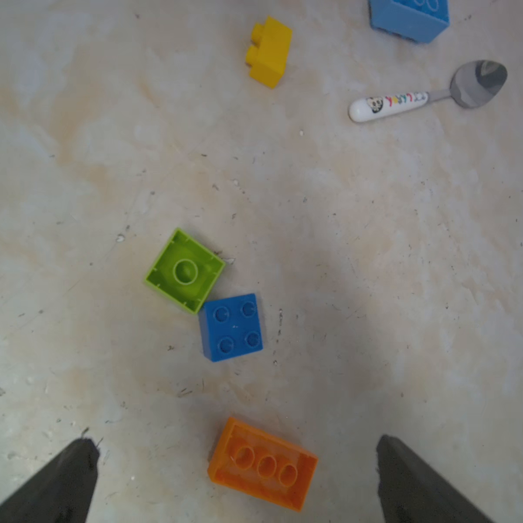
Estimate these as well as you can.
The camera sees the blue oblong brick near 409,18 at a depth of 22.8cm.
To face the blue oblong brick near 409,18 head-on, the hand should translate 13.1cm right and 15.5cm up.
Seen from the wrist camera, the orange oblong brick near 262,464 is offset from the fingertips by 1.4cm right.
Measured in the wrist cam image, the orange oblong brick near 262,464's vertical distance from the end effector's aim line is 8.2cm down.
